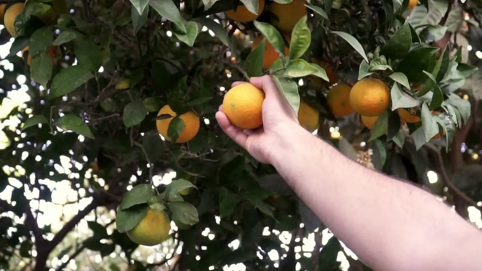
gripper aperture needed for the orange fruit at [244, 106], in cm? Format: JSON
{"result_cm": 7.4}
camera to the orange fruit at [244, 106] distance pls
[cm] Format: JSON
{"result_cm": 106.5}
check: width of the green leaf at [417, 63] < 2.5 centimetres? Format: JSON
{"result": false}
